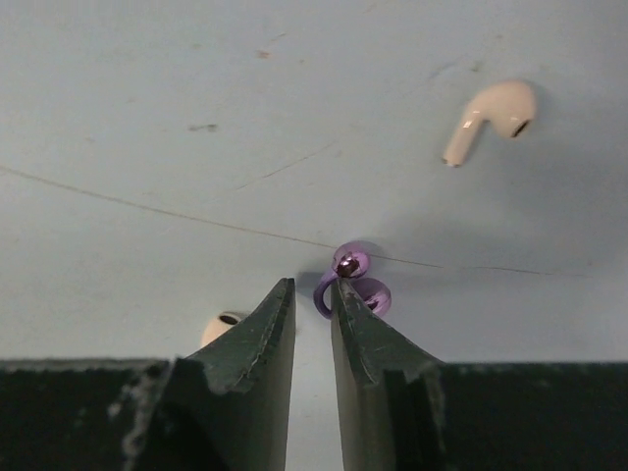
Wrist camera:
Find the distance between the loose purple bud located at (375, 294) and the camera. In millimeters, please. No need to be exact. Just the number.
161
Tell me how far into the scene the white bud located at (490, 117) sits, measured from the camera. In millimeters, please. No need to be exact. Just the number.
127
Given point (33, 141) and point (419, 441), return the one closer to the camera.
point (419, 441)
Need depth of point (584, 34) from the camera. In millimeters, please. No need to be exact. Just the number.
128
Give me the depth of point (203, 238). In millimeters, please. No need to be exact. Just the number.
139
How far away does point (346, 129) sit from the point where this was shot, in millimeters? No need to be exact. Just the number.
130
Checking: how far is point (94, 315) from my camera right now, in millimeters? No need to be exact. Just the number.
147
